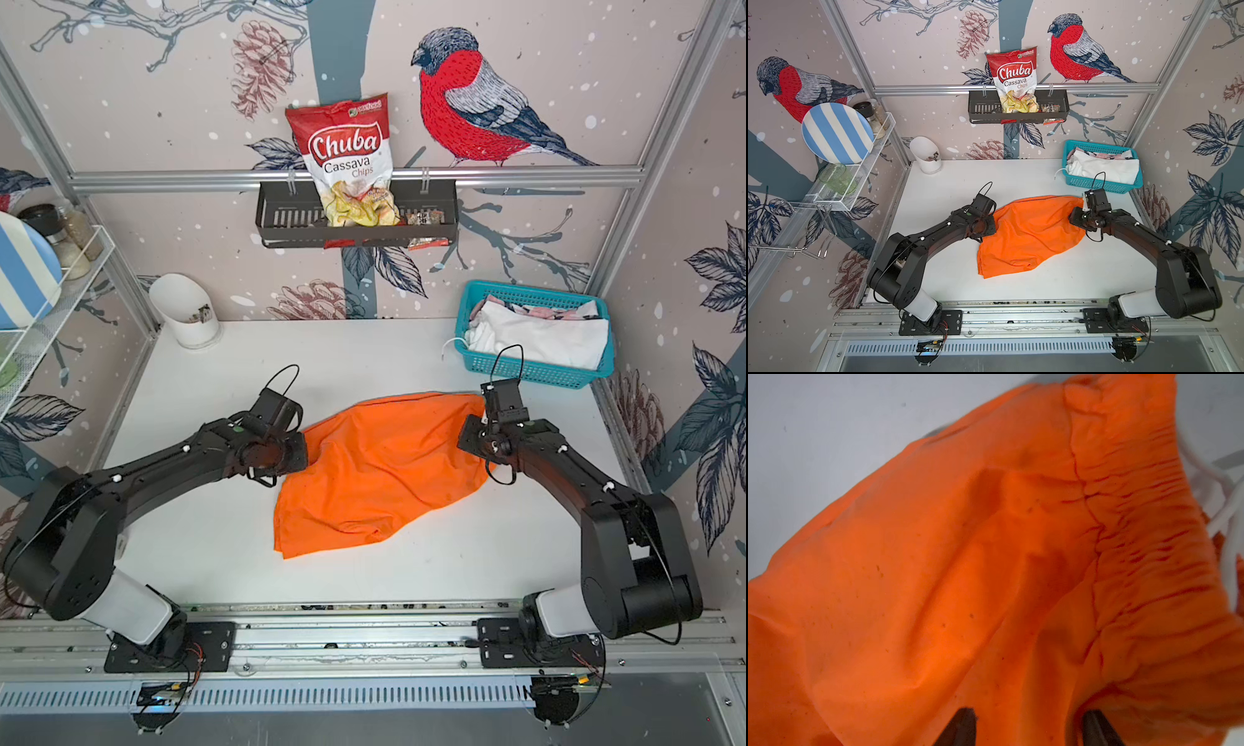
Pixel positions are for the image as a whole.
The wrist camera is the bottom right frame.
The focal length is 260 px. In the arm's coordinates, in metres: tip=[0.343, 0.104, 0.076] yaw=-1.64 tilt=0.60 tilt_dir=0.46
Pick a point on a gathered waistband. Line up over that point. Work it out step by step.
Gathered waistband: pixel (1154, 546)
Spot straight below the gripper: (1043, 697)
Offset right in the image ~ 0.047 m
Offset up in the image ~ 0.062 m
Image right, in the arm's axes = (cos(yaw), sin(yaw)) = (cos(-1.64), sin(-1.64)) = (-0.069, -0.998)
Image up, in the arm's axes = (-sin(yaw), cos(yaw)) = (0.998, -0.069)
Move = offset right * image right + offset up * image up = 0.047 * (-0.069, -0.998) + 0.062 * (0.998, -0.069) = (0.059, -0.051) m
Goal = tip + move = (0.343, 0.104) + (0.059, -0.051) = (0.402, 0.053) m
Length of the move = sqrt(0.059**2 + (-0.051)**2) = 0.078 m
Lined up before the move (within 0.02 m)? 0.078 >= 0.02, so no
